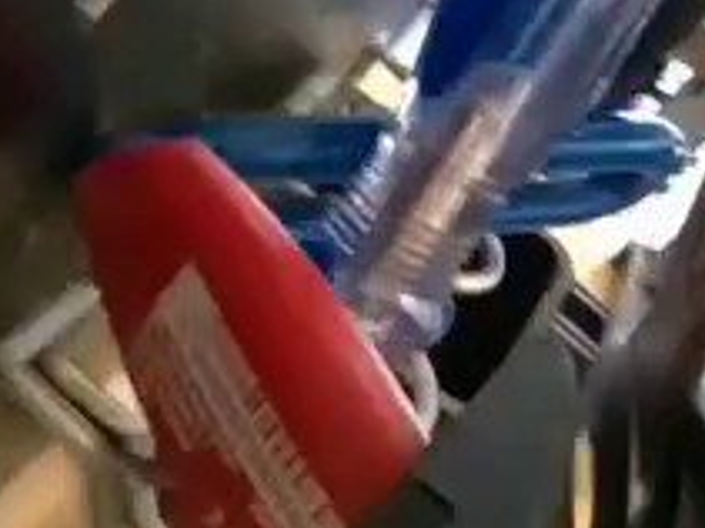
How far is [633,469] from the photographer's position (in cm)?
9.0

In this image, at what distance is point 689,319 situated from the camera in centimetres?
9.1

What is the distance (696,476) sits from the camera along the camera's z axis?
0.266 feet

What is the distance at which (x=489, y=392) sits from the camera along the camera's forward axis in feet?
0.294
